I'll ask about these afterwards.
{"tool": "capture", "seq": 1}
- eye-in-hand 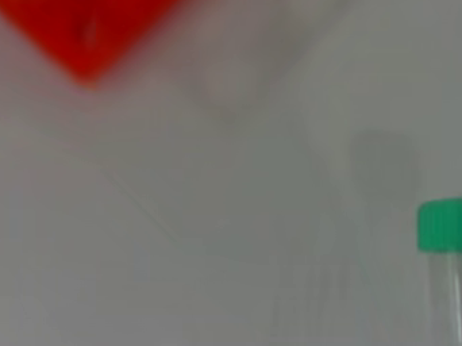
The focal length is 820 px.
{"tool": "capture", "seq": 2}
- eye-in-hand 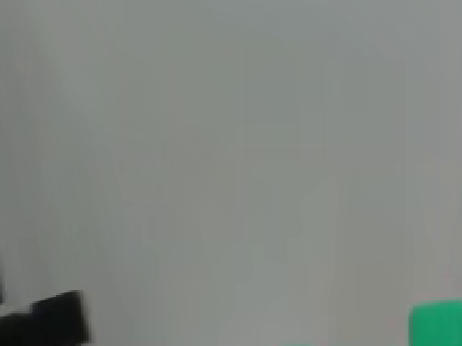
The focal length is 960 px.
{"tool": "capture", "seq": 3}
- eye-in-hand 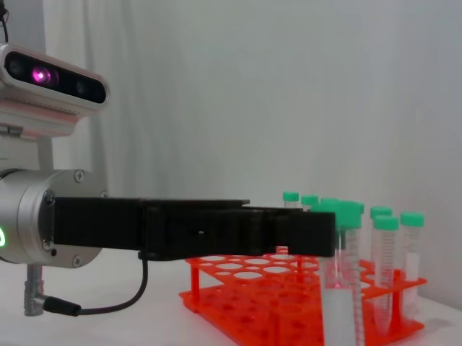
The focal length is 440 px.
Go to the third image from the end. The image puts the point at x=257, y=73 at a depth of 0.250 metres.
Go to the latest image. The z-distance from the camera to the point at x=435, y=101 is 0.483 metres.
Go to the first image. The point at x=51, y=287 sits 0.242 metres from the camera.
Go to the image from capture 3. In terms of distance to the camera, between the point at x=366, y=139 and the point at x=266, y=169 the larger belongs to the point at x=266, y=169.
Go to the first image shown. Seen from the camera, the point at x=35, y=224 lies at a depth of 0.246 metres.
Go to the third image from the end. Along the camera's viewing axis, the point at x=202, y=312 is 0.237 metres out.
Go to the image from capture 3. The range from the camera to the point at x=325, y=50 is 0.599 metres.
